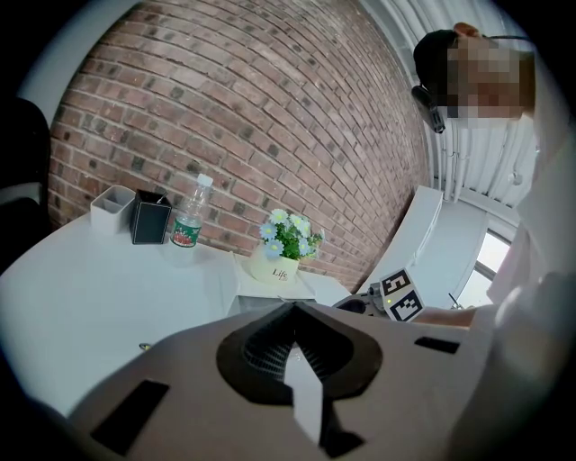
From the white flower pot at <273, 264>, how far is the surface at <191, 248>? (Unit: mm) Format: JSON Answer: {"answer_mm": 204}
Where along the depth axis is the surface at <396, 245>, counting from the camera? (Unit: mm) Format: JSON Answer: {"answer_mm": 1078}
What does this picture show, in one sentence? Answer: It shows a wide-angle view from a gripper of a white table with a few objects on it, beside a brick wall and a person.
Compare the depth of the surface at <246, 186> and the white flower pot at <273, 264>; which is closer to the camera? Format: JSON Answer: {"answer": "white flower pot at <273, 264>"}
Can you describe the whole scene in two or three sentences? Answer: A white table stands against a brick wall, holding a clear bottle, a white container, a black container and a pot of flowers. A person with a blurred face is on the right, near a device carrying black-and-white square markers. Part of the gripper fills the bottom of the view.
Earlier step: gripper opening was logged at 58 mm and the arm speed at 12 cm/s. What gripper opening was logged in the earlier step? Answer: The gripper opening was logged at 58 mm.
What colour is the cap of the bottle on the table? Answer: White
